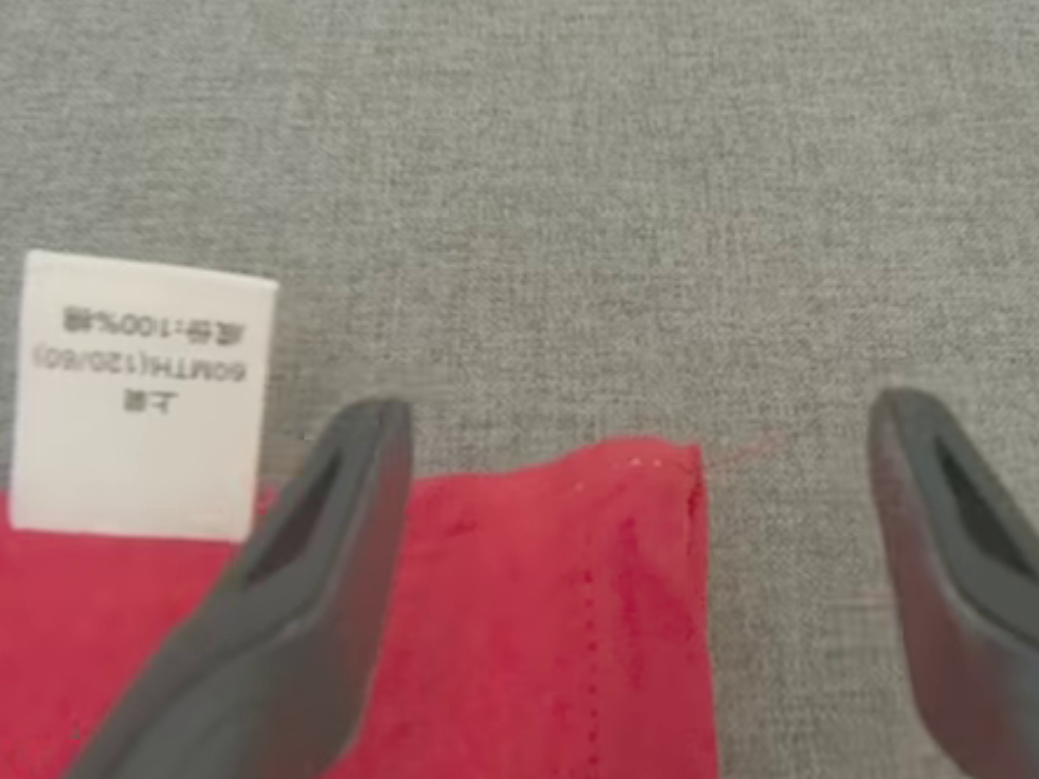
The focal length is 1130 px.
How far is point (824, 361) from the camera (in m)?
0.159
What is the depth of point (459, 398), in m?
0.153
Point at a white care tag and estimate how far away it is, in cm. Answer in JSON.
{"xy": [143, 335], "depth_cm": 12.3}
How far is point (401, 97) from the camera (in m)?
0.182
